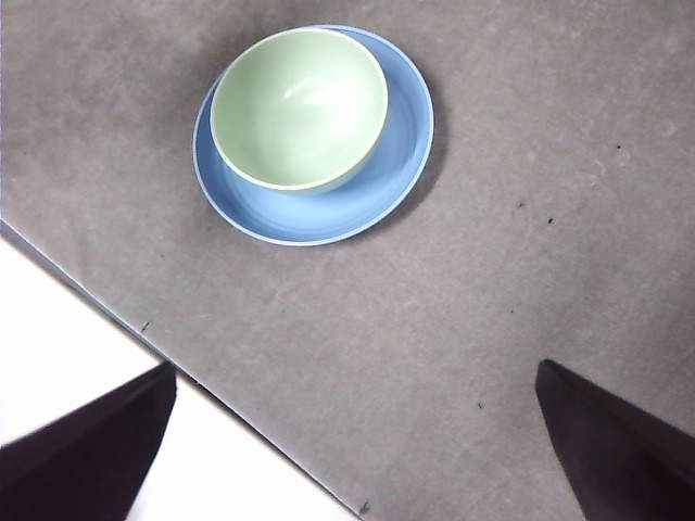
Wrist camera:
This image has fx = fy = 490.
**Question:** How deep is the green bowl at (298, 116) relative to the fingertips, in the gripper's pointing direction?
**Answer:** 35.1 cm

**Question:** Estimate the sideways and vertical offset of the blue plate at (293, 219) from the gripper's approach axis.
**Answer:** left 5.4 cm, down 4.8 cm

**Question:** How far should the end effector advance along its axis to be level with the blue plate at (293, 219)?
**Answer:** 29.9 cm

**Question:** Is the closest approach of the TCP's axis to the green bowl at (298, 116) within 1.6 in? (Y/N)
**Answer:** N

